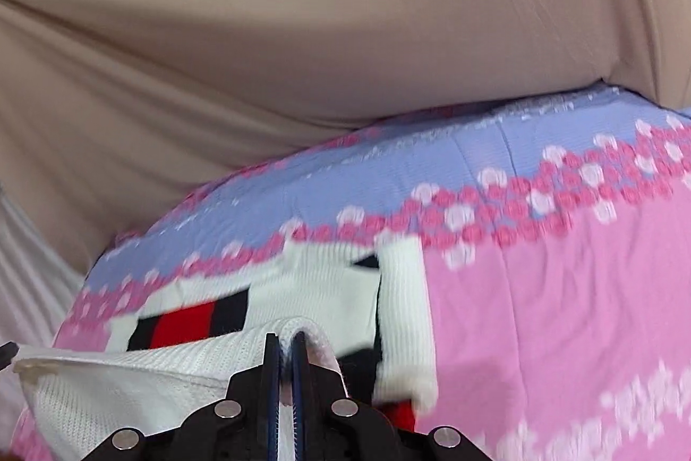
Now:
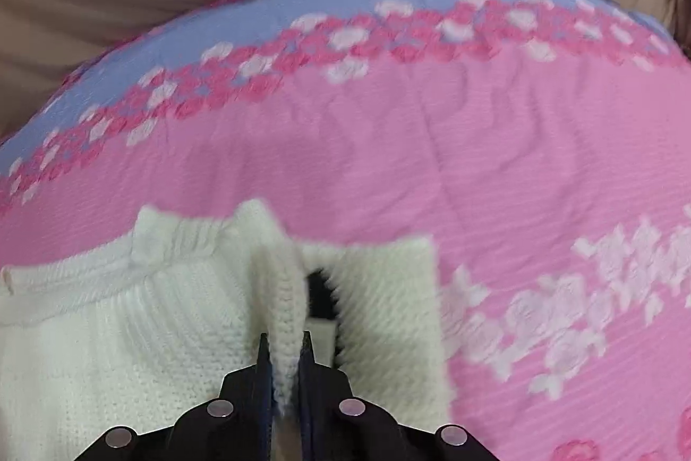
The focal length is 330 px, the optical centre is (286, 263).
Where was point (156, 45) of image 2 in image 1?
[289, 191]
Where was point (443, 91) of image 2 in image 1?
[528, 278]
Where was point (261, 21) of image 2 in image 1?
[383, 184]
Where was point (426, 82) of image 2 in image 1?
[517, 269]
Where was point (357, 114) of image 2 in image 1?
[467, 302]
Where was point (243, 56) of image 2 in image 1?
[375, 226]
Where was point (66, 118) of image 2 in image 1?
[205, 245]
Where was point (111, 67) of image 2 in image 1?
[244, 201]
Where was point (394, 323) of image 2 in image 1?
hidden
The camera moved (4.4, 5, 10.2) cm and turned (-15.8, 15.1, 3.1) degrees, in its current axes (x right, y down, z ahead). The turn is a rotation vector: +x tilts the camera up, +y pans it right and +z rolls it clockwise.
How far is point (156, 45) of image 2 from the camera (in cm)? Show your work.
In image 1: (289, 191)
Lens distortion: too large to triangulate
Estimated depth ≈ 36.3 cm
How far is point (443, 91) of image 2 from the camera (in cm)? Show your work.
In image 1: (528, 278)
Lens distortion: too large to triangulate
Estimated depth ≈ 19.5 cm
